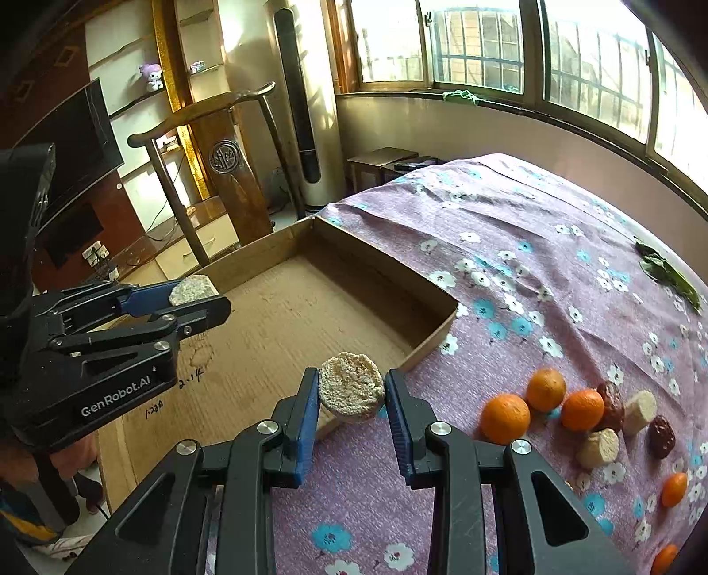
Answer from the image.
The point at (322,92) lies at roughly 135.1 cm from the camera.
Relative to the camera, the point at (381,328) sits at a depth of 23.0 cm.
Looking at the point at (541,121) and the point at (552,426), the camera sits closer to the point at (552,426).
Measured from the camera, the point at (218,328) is 24.2 cm away.
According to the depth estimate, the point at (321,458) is 16.2 cm from the camera.
